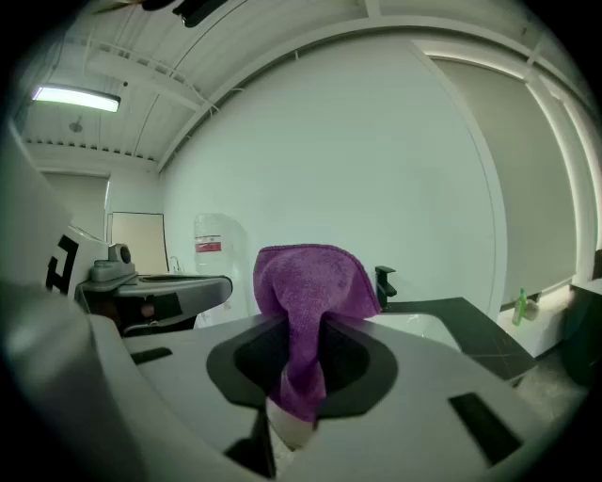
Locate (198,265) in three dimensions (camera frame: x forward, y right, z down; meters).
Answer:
(0.840, -0.717, 0.160)

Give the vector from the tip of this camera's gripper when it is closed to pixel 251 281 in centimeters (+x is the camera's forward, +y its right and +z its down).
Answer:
(85.1, -35.4, 23.4)

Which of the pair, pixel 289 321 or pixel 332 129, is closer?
pixel 289 321

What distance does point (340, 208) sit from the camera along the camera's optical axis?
26.23 inches

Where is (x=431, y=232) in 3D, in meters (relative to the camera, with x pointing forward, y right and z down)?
(0.492, 0.560, -0.042)

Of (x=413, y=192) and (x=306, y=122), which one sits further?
(x=306, y=122)

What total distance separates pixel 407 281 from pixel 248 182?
1.116 m

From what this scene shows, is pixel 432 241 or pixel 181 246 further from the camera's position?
pixel 181 246

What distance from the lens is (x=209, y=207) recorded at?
3.823ft

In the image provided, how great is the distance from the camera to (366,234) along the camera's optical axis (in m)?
0.619

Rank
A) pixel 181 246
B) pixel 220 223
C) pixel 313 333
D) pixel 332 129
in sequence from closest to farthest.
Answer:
pixel 313 333 → pixel 332 129 → pixel 220 223 → pixel 181 246

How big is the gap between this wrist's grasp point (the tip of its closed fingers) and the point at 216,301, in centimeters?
8.3

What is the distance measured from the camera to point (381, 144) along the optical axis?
0.552 m

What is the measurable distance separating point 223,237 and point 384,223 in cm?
96.7

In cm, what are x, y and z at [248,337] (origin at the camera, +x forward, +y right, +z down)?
(6.2, -2.8, 4.9)

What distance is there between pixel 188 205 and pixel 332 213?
5.498 feet

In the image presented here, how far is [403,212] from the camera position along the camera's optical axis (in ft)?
1.779

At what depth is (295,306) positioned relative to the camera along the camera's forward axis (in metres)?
0.094

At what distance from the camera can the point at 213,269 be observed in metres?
0.867

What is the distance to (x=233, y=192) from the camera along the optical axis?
100.1cm

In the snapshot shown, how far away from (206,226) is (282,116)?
0.913m

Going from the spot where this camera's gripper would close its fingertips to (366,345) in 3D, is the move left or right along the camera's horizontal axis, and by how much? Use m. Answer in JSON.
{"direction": "right", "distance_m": 0.038}

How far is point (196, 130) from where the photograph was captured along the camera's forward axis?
1415 mm

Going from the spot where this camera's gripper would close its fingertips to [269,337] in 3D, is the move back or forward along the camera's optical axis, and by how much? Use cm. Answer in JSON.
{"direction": "back", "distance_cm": 3.3}

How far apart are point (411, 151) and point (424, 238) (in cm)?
40.7

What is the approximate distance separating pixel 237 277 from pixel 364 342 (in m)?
1.096

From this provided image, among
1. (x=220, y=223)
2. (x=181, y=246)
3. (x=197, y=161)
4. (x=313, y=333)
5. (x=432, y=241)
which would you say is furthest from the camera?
(x=181, y=246)
